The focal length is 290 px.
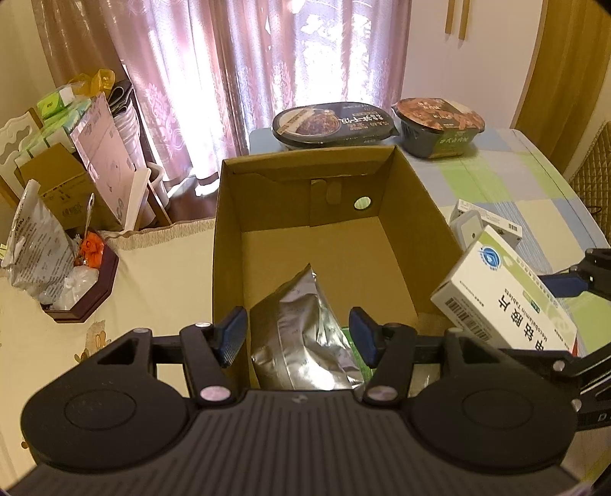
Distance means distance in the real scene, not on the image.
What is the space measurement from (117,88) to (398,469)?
4.592 ft

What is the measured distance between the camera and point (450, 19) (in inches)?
28.18

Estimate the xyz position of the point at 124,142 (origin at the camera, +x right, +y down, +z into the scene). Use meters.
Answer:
(-0.763, -0.431, 1.016)

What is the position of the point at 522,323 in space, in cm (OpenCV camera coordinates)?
(14.0, 5.2, 13.2)

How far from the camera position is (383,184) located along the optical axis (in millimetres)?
365

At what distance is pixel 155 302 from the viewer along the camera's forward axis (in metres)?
0.639

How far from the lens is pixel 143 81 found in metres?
1.082

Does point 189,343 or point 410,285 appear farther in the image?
point 410,285

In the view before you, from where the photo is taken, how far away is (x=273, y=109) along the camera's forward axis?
1384mm

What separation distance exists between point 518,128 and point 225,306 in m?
0.938

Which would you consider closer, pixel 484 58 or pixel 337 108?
pixel 337 108

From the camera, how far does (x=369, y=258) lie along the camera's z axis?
0.375 m

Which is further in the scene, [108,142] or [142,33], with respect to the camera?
[142,33]

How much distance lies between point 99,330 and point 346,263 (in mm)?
656

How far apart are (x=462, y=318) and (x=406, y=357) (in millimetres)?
95

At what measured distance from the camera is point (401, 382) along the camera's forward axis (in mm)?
64

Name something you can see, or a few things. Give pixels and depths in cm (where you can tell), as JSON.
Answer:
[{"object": "slim white carton", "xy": [493, 223]}, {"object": "open cardboard box", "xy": [416, 214], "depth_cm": 29.8}, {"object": "dark wooden tray", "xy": [80, 290], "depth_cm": 58.7}, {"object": "silver foil pouch", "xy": [306, 336], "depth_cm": 23.1}]

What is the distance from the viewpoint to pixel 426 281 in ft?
0.962
